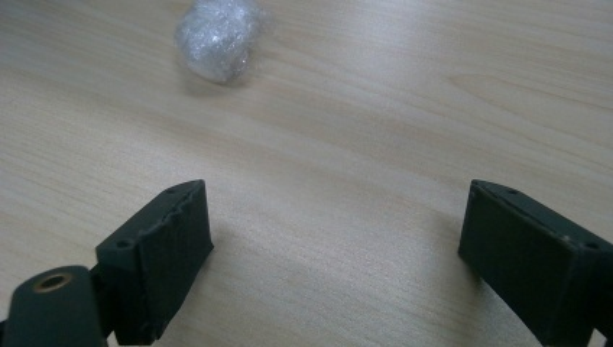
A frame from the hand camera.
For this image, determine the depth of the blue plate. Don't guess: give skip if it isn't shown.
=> skip
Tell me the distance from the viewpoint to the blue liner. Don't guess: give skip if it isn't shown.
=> skip
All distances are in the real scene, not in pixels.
So how far is point 58,195 from point 500,31?
=> 20.7 cm
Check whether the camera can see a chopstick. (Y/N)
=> N
what depth is point 537,151 at
=> 12.3 cm
depth of point 469,33 relative to the ball located at 219,38, how much more
Don't guess: give skip if it isn't shown.
=> 2.5 cm
